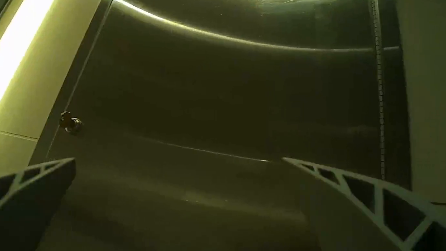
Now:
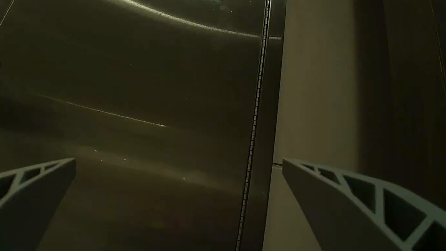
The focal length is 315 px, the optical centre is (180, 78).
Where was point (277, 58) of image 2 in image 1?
[399, 66]
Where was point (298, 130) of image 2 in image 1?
[441, 153]
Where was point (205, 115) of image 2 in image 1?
[318, 147]
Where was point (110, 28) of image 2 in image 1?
[193, 59]
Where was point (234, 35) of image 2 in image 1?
[339, 46]
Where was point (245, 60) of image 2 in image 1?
[358, 73]
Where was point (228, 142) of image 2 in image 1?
hidden
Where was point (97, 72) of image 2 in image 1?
[184, 108]
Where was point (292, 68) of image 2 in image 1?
[419, 76]
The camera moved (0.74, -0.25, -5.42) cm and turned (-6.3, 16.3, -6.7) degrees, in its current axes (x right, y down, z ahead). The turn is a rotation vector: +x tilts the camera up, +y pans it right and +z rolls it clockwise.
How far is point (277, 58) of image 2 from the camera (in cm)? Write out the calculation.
Same point in image 1: (399, 66)
Lens distortion: too large to triangulate
Depth by eye: about 43.0 cm
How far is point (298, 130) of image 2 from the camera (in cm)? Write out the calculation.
Same point in image 1: (441, 153)
Lens distortion: too large to triangulate
Depth by eye: about 39.3 cm
